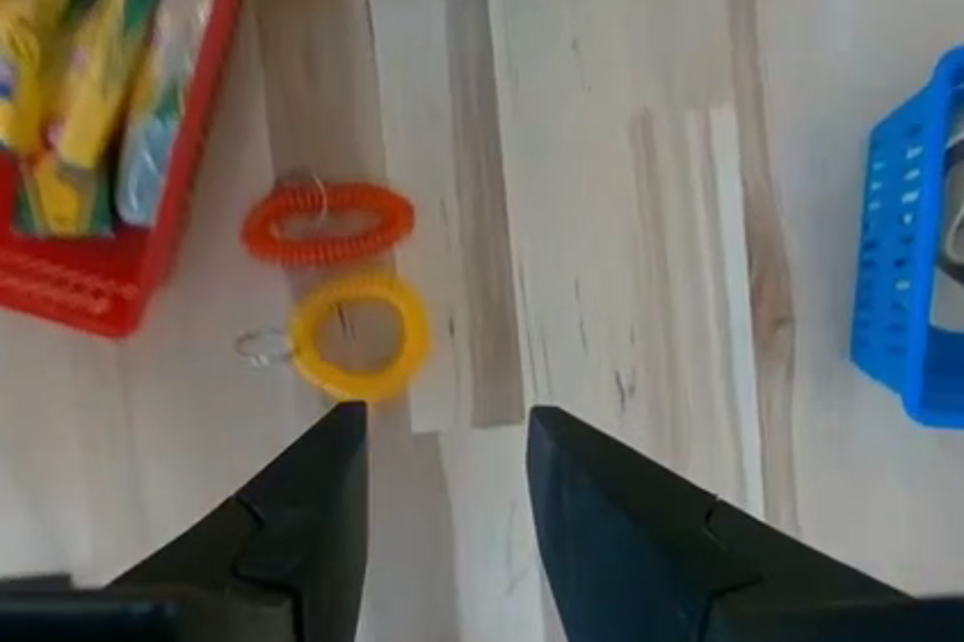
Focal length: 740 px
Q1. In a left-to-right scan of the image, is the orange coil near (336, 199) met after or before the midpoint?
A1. before

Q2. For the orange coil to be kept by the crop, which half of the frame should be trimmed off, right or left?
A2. right

